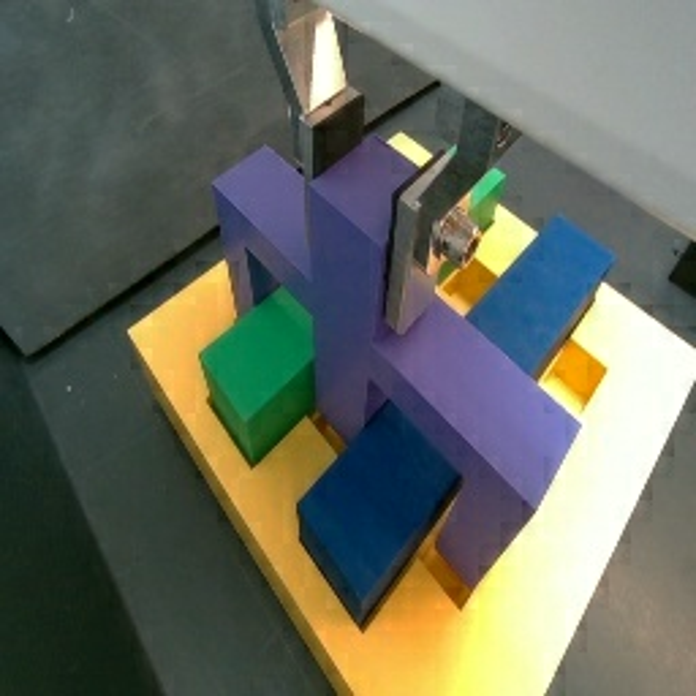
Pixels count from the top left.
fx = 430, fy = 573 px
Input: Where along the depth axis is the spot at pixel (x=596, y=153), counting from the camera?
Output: Around 6.2 centimeters
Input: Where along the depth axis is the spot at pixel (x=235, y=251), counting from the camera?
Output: Around 19.8 centimeters
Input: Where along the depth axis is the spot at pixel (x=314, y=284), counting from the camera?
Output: Around 15.7 centimeters
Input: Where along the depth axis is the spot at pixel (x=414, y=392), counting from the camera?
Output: Around 14.1 centimeters
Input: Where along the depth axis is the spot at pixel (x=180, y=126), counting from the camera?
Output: Around 33.0 centimeters
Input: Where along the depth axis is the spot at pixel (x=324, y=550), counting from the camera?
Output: Around 15.8 centimeters
